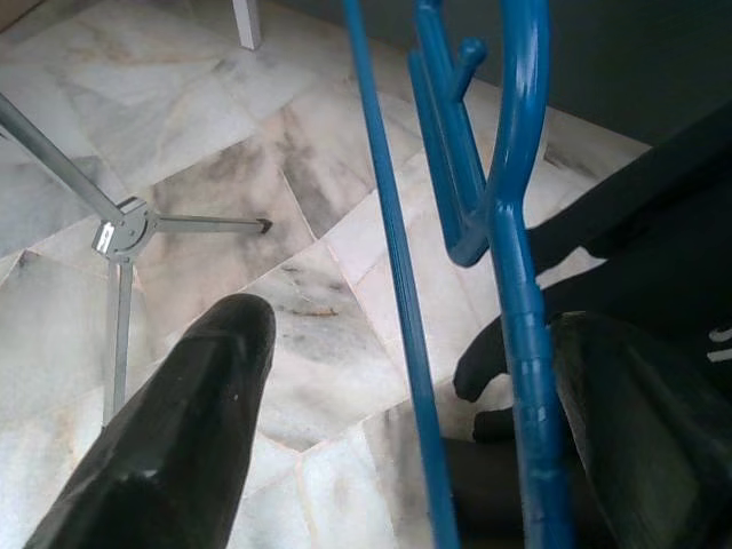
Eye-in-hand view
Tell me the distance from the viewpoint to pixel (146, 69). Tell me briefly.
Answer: The camera is separated from pixel (146, 69) by 40.9 inches.
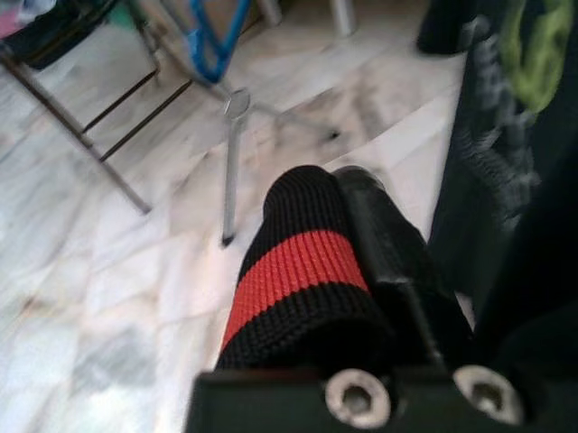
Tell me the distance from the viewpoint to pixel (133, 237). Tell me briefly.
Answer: The camera is separated from pixel (133, 237) by 44.7 inches.
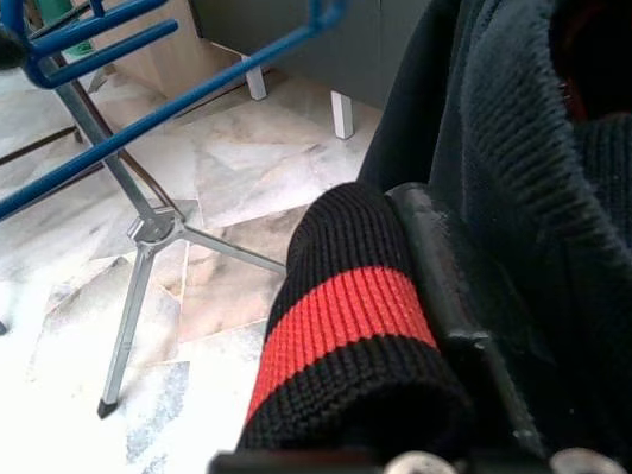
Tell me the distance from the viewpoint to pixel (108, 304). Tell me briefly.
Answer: The camera is separated from pixel (108, 304) by 41.1 inches.
